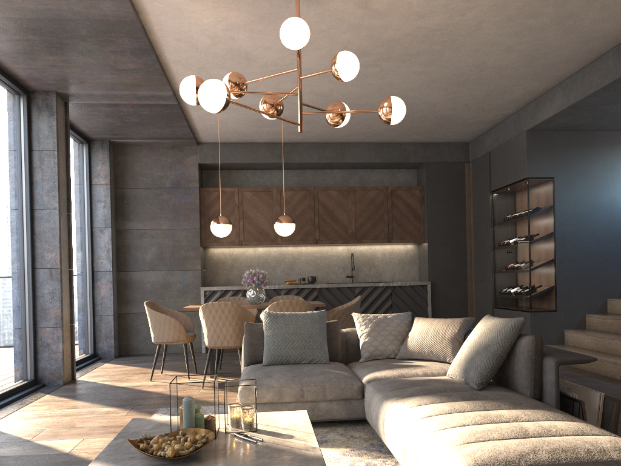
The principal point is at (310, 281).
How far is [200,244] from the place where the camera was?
7814 millimetres

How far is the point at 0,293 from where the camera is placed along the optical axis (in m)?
4.82

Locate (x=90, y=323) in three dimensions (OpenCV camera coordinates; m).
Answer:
(-2.99, 0.57, 7.28)

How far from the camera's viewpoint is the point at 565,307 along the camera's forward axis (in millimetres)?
6508

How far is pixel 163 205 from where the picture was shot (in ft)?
25.4

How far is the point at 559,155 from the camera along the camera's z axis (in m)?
6.49

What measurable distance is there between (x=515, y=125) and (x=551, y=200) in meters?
1.06

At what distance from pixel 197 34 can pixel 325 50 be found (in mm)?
1128

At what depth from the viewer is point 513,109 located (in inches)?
259

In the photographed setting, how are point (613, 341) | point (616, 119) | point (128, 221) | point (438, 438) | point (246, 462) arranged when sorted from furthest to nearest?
point (128, 221)
point (616, 119)
point (613, 341)
point (438, 438)
point (246, 462)

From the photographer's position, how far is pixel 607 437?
2.17m

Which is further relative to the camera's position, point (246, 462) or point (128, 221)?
point (128, 221)

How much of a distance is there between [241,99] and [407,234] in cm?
344

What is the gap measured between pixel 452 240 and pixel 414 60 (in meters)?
3.62

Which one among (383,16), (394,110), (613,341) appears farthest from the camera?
(613,341)

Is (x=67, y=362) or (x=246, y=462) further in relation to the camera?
(x=67, y=362)

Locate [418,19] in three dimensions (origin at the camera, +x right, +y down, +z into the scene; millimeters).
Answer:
(855, -2071, 4228)

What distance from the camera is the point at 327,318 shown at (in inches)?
225

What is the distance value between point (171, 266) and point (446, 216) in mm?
4146

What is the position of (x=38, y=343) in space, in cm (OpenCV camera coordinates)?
(-276, 63, 544)

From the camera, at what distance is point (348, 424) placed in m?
3.71

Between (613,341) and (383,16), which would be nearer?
(383,16)

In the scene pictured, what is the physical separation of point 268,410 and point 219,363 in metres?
3.24
